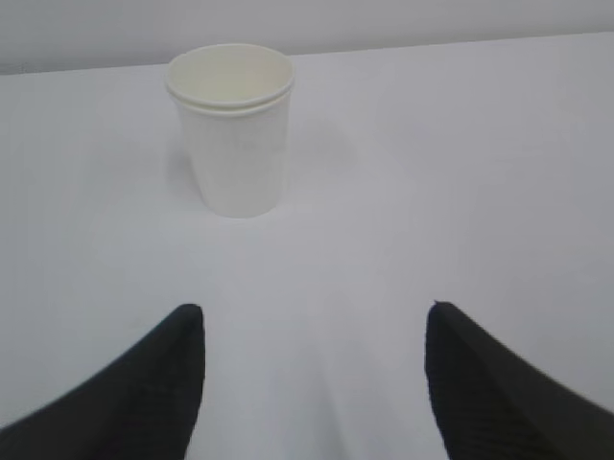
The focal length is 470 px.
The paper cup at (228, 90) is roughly 5.9 centimeters across.
